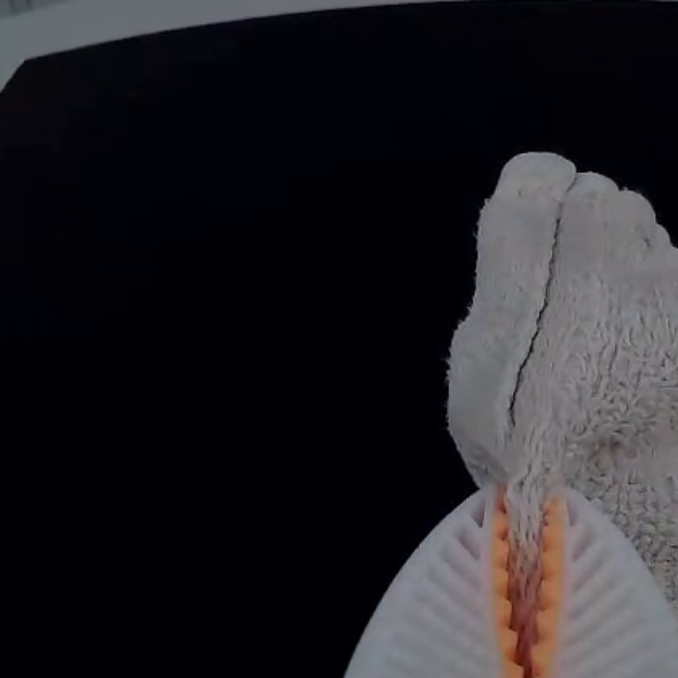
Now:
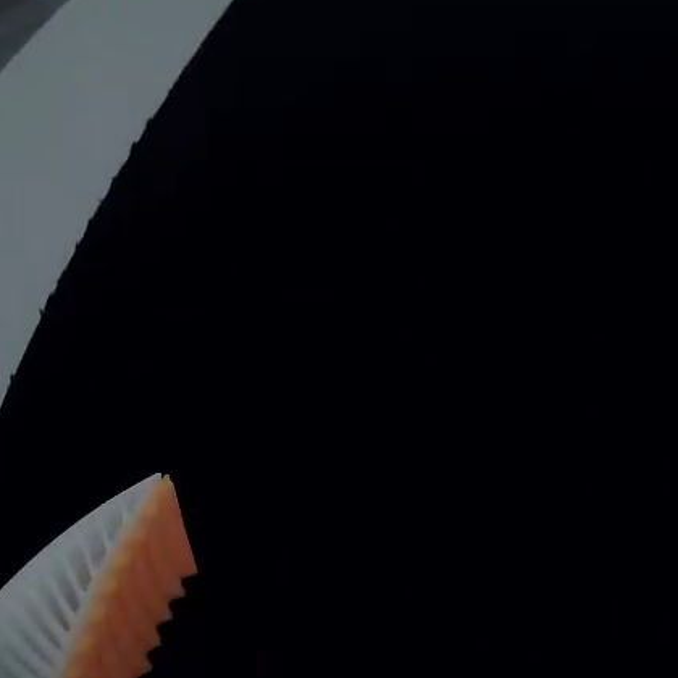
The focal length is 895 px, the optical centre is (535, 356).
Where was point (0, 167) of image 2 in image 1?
out of view
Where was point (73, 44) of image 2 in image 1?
out of view
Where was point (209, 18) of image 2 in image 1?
out of view
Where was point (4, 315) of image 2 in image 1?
out of view
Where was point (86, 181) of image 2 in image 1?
out of view
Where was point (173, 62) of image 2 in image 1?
out of view
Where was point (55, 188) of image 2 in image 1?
out of view
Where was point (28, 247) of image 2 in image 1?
out of view
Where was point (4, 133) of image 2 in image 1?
out of view
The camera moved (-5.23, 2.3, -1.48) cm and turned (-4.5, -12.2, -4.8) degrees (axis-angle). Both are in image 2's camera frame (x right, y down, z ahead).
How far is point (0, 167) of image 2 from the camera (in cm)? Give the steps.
Same point in image 1: out of view, so can't triangulate
Depth by eye ≈ 40.8 cm
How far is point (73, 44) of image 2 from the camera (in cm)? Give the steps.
Same point in image 1: out of view, so can't triangulate
Depth by eye ≈ 53.2 cm
